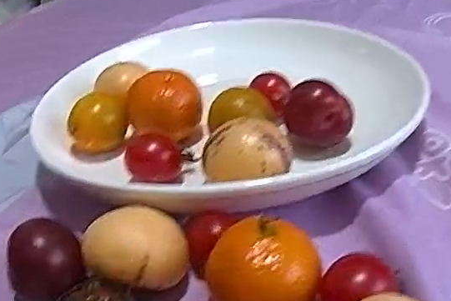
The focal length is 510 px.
If the wrist turned the camera away from the red tomato at pixel [353, 277], would it be turning left or right?
left
Would a gripper nudging the pale yellow fruit at pixel [136, 246] straight to the image's vertical midline push it right or left?
right
If this photo were flipped top to bottom, would the pale yellow fruit at pixel [136, 246] appear to the right or left of the red tomato at pixel [353, 277]?
left
